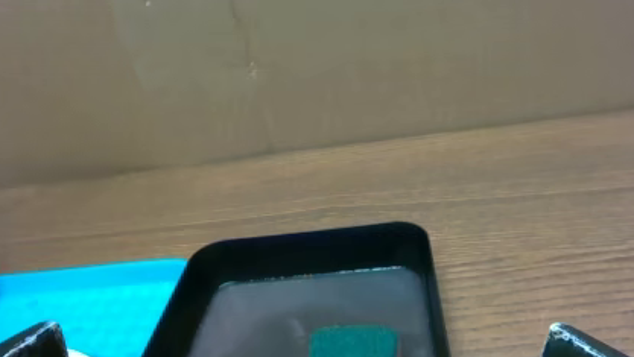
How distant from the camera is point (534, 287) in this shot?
1.160 feet

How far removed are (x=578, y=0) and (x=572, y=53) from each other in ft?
0.188

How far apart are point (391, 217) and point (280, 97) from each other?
0.234 m

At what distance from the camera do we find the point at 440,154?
0.561 m

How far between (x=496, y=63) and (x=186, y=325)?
0.434 m

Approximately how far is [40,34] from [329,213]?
44.0 centimetres

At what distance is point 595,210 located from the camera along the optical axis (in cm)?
41.8

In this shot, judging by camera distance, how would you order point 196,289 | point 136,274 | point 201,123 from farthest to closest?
point 201,123 → point 136,274 → point 196,289

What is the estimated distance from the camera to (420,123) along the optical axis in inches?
24.08

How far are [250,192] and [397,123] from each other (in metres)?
0.201

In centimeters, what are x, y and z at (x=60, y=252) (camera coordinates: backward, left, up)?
(-52.4, 27.8, -8.0)

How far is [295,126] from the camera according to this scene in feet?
2.081

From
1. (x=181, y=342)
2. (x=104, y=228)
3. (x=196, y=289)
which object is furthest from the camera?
(x=104, y=228)

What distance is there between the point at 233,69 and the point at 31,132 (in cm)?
33.0

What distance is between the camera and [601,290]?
0.339m

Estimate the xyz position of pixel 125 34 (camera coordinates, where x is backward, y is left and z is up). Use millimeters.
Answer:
(-593, 235, 178)

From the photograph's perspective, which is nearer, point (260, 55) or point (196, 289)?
point (196, 289)

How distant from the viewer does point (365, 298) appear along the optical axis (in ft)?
1.221

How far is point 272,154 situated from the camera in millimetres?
652

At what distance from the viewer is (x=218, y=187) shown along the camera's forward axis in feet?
1.957

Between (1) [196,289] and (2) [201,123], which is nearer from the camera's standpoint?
(1) [196,289]

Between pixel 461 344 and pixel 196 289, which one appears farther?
pixel 196 289

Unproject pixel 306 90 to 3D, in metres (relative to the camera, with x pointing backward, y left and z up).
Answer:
(-0.606, 0.013, 0.109)
